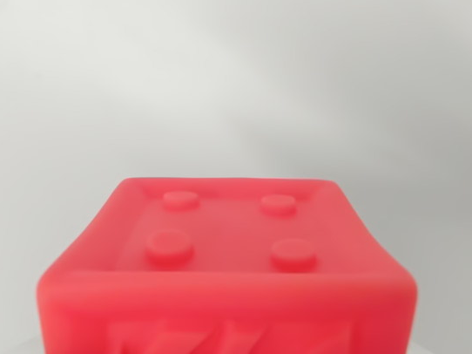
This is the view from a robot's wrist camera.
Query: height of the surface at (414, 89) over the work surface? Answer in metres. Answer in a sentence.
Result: Relative to the work surface, the height of the surface at (414, 89) is 0.000 m.
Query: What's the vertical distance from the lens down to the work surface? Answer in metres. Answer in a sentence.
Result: The lens's height over the work surface is 0.215 m.
